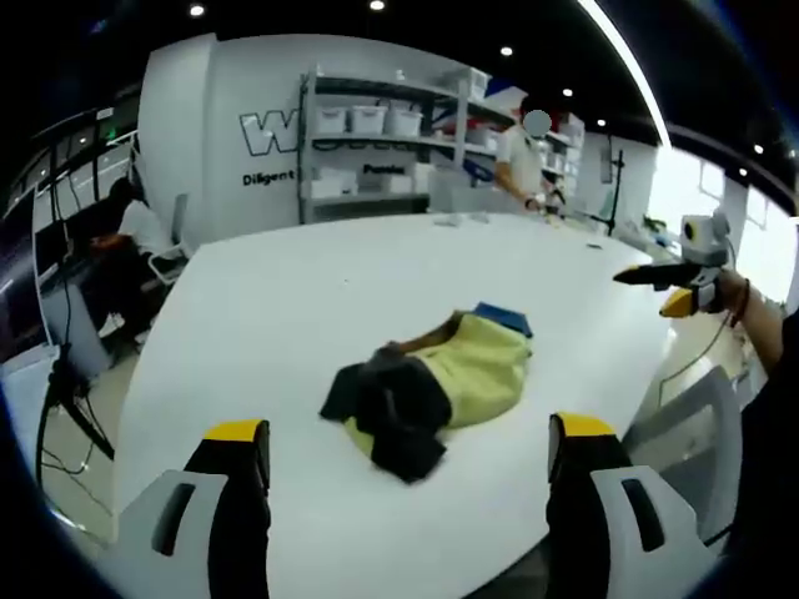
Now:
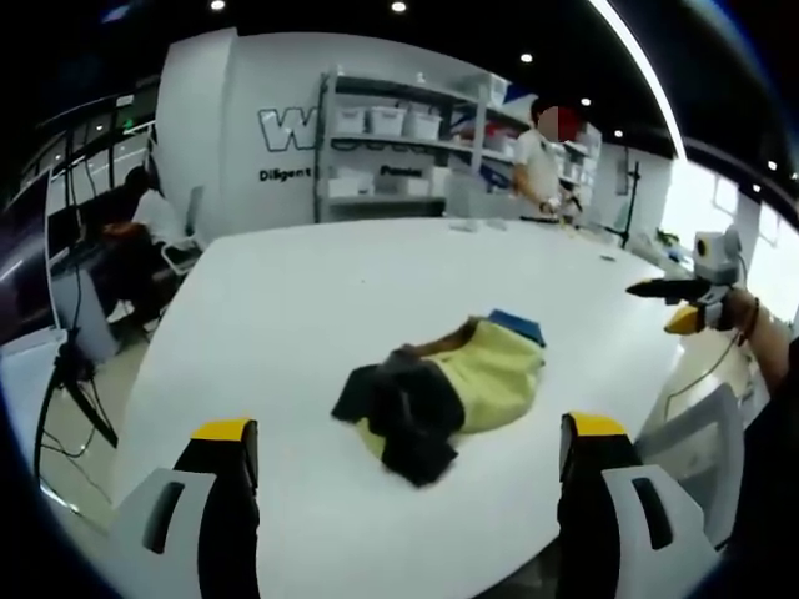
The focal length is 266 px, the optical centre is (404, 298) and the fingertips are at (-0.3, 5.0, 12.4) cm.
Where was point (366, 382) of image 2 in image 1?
[352, 381]
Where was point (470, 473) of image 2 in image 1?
[460, 469]
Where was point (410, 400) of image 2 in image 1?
[394, 398]
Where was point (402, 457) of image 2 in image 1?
[391, 454]
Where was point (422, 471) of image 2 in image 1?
[412, 467]
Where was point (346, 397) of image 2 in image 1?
[333, 397]
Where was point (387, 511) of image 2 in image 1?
[379, 510]
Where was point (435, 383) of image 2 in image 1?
[420, 379]
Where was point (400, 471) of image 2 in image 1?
[389, 468]
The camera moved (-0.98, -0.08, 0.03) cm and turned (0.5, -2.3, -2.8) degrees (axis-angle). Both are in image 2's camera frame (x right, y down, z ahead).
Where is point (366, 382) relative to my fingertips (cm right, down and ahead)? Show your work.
Match in image 1: (352, 381)
Lens distortion: small
With the camera's turn undone = (352, 381) rotated by (-0.5, 2.3, 2.8) degrees = (359, 381)
Disparity in x = 359 - 366 = -7 px, too small to triangulate
Depth by eye ≈ 33.1 cm
Right of the camera ≈ -5.0 cm
Down from the camera ≈ 10.9 cm
From the fingertips = (right, down, depth) - fingertips = (-5.0, 10.9, 33.1) - (-0.3, 5.0, 12.4) = (-4.7, 5.9, 20.7) cm
Would the fingertips close on that exact spot? no
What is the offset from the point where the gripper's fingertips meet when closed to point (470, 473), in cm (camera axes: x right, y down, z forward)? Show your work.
Match in image 1: (460, 469)
Lens distortion: too large to triangulate
Depth by eye ≈ 23.0 cm
Right of the camera ≈ 6.9 cm
Down from the camera ≈ 18.4 cm
From the fingertips = (right, down, depth) - fingertips = (6.9, 18.4, 23.0) - (-0.3, 5.0, 12.4) = (7.2, 13.4, 10.6) cm
Would the fingertips close on that exact spot? no
